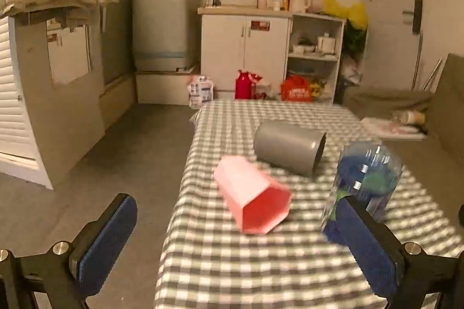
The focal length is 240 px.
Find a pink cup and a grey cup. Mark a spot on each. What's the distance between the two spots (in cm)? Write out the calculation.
Pink cup: pixel (252, 196), depth ≈ 23.6 cm
Grey cup: pixel (289, 146), depth ≈ 34.6 cm
Offset across the image ≈ 7.3 cm
Depth offset = 34.6 − 23.6 = 11.0 cm
Straight-line distance = √(offset across the image² + depth offset²) = √(7.3² + 11.0²) = 13.2 cm
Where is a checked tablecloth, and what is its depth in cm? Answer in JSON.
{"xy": [244, 292], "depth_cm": 19.1}
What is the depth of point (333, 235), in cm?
24.2
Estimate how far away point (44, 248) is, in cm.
62.8
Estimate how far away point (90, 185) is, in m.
1.012
